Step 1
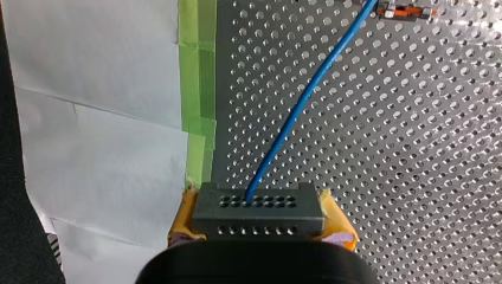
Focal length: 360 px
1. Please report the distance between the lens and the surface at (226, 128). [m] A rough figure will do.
0.50 m
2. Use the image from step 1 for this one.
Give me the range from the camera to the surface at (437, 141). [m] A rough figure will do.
0.44 m
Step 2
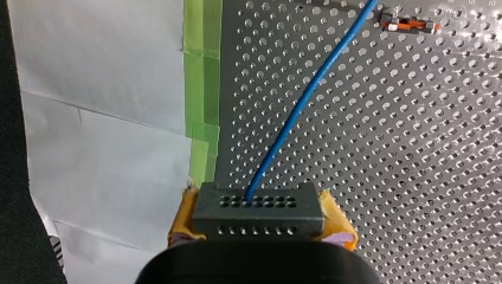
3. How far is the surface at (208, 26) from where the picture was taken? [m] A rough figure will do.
0.45 m
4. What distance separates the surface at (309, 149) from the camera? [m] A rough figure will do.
0.48 m
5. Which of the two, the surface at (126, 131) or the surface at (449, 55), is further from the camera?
the surface at (126, 131)
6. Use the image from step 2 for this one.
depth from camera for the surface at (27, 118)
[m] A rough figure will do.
0.59 m
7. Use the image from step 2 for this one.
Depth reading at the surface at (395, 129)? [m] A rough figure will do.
0.45 m
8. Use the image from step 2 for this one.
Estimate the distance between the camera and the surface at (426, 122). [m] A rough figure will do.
0.43 m
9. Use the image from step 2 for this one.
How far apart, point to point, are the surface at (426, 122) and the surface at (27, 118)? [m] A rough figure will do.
0.60 m
